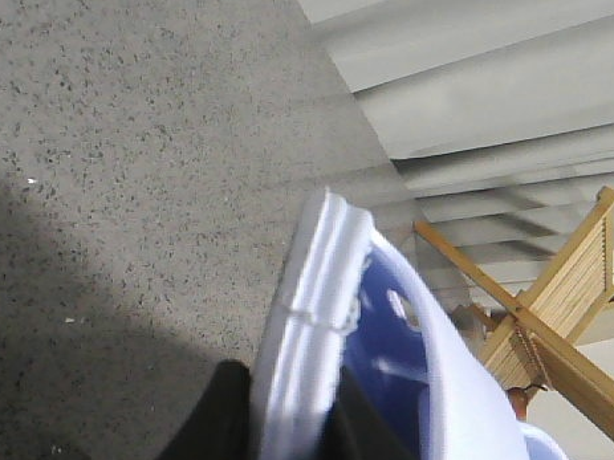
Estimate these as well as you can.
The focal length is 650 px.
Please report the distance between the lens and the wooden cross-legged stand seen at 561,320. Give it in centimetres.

Roughly 112.4 cm

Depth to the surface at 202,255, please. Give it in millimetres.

Roughly 397 mm

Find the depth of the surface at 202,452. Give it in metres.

Roughly 0.082 m

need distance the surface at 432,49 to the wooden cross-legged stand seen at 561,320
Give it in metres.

Roughly 0.628 m

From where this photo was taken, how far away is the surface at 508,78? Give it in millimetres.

Roughly 756 mm

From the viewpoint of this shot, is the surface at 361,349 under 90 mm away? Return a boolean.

False

